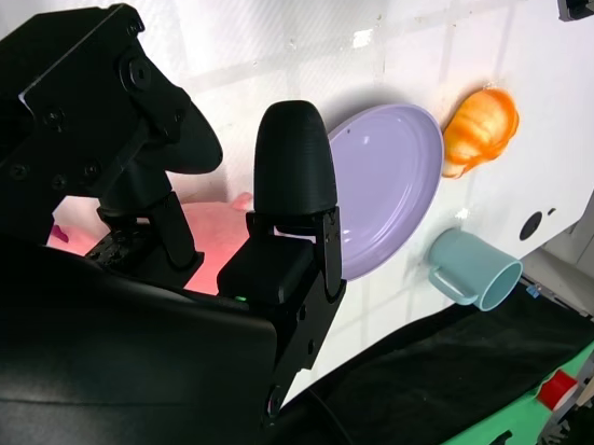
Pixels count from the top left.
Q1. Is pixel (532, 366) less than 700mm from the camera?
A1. No

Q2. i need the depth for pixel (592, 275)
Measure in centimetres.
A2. 206.7cm

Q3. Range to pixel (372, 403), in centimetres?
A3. 89.8cm

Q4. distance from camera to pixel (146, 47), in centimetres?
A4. 25.0cm

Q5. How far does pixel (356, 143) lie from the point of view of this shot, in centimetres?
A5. 38.6cm

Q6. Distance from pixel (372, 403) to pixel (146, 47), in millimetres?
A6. 849mm

